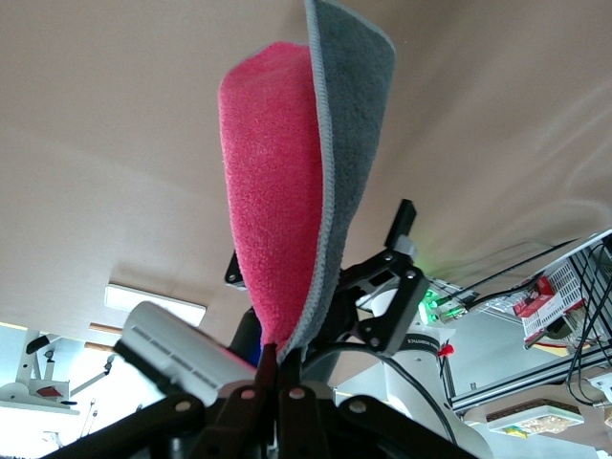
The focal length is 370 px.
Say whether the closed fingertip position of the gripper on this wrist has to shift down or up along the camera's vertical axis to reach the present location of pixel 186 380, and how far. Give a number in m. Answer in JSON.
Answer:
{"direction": "down", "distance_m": 0.053}

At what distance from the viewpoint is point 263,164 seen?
0.183 meters

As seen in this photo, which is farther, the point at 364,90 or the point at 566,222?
the point at 566,222

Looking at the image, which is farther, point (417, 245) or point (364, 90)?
point (417, 245)

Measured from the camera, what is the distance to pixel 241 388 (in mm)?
120

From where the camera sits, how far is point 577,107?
1.623ft

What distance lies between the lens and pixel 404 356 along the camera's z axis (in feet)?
2.398

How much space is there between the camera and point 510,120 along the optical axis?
1.684 feet

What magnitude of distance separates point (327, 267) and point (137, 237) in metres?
0.680

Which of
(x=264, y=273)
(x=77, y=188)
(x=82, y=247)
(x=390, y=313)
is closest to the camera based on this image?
(x=264, y=273)

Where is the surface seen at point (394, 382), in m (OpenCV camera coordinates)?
(0.168, 0.297, 0.720)

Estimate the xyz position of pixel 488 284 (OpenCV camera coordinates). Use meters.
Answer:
(0.397, 0.118, 0.813)

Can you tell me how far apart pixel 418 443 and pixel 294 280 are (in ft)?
0.261

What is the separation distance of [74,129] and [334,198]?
54.8 cm

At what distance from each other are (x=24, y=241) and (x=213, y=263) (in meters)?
0.389

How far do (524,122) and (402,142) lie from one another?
0.169 meters

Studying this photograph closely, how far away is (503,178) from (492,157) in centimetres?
5.2

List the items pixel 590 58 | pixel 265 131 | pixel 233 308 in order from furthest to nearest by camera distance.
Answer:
pixel 233 308, pixel 590 58, pixel 265 131

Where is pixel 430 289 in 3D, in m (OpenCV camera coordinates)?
(0.274, 0.130, 0.827)

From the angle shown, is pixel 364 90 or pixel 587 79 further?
pixel 587 79

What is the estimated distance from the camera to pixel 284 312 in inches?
6.02

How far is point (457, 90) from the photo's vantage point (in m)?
0.483

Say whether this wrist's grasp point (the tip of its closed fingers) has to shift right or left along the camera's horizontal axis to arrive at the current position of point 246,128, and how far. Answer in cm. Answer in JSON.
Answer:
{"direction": "left", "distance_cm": 2.2}

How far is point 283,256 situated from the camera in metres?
0.162

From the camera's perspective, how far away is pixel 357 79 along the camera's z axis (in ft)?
0.580

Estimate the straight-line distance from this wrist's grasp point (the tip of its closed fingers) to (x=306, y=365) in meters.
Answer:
0.140

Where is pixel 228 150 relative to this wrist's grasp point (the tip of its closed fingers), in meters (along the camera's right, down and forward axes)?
(-0.031, -0.102, 0.029)
